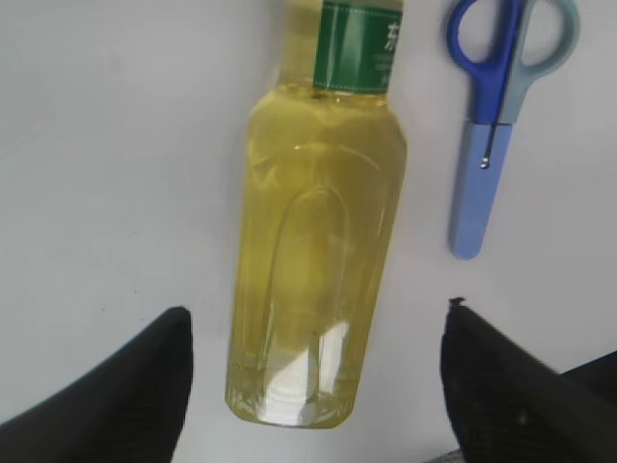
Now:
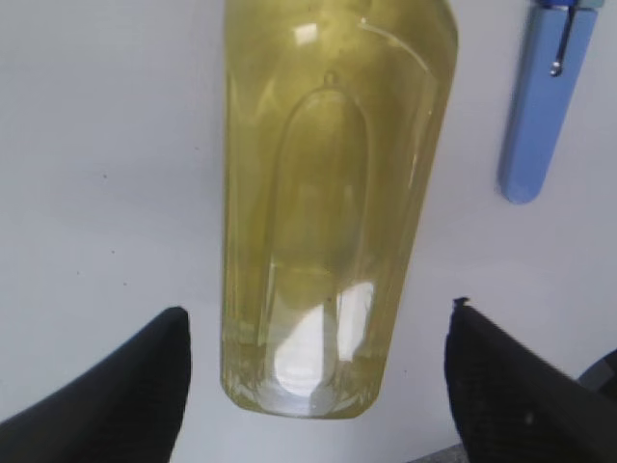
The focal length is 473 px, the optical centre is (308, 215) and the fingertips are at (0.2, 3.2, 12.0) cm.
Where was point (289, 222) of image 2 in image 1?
[286, 276]
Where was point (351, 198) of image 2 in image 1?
[332, 260]
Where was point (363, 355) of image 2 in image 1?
[340, 378]
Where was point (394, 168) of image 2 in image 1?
[363, 236]
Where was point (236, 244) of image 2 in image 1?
[246, 291]
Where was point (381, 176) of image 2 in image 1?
[353, 242]
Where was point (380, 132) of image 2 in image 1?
[352, 212]
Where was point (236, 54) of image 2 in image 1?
[255, 156]
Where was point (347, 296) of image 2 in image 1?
[328, 331]
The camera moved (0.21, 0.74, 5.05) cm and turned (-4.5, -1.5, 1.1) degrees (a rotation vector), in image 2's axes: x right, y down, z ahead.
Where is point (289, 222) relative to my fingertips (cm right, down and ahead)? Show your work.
Match in image 1: (286, 276)
Lens distortion: small
With the camera's turn undone = (286, 276) rotated by (4.5, 1.5, -1.1) degrees = (299, 239)
Parallax in y = 239 - 222 = 17 px
Pixels from centre = 239 - 215 = 24 px
Depth = (focal length · move down - pixels from centre · move ahead) / parallax = (473 · 0.74 - 24 · 5.05) / 17 = (350.02 - 121.2) / 17 = 228.82 / 17 = 13.5 cm
Right of the camera = (x - centre x) · depth / focal length = (289 - 308) · 13.5 / 473 = -0.5 cm
Down from the camera = (y - centre y) · depth / focal length = (222 - 215) · 13.5 / 473 = 0.2 cm
Offset = (right, down, depth) - fingertips = (-0.5, 0.2, 13.5) - (0.2, 3.2, 12.0) = (-0.7, -3.0, 1.5) cm
Would the fingertips close on that exact spot? no
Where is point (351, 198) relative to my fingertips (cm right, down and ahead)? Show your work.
Match in image 1: (332, 260)
Lens distortion: small
With the camera's turn undone = (332, 260) rotated by (4.5, 1.5, -1.1) degrees = (345, 222)
Parallax in y = 222 - 198 = 24 px
Pixels from centre = 222 - 215 = 7 px
Depth = (focal length · move down - pixels from centre · move ahead) / parallax = (473 · 0.74 - 7 · 5.05) / 24 = (350.02 - 35.35) / 24 = 314.67 / 24 = 13.1 cm
Right of the camera = (x - centre x) · depth / focal length = (351 - 308) · 13.1 / 473 = 1.2 cm
Down from the camera = (y - centre y) · depth / focal length = (198 - 215) · 13.1 / 473 = -0.5 cm
Offset = (right, down, depth) - fingertips = (1.2, -0.5, 13.1) - (0.2, 3.2, 12.0) = (1.0, -3.7, 1.1) cm
Would the fingertips close on that exact spot? no
